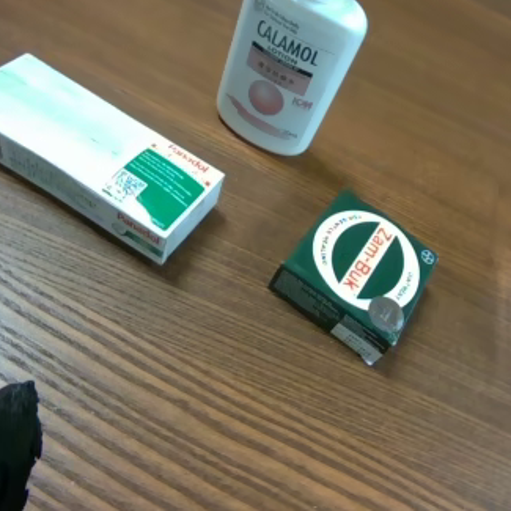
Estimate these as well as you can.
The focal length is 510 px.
How far apart sideways are the gripper tips and the white-and-green carton at (142, 187), and in what direction? (Unit: centimetres) left: 6.5 cm
Which way is the green Zam-Buk box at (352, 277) from the fingertips, left or right, and how far? (Unit: centimetres) right: 3.0 cm
Determine the lateral and vertical displacement of the end effector required to align it with the Calamol bottle in the tool frame. (Unit: centimetres) right: 0.7 cm, then up: 5.4 cm
How far forward along the approach axis does the white-and-green carton at (142, 187) sit relative to the gripper's fingertips? (Unit: centimetres) 14.0 cm
What is the projected distance from the fingertips to the Calamol bottle along the approach direction? (Unit: centimetres) 18.7 cm
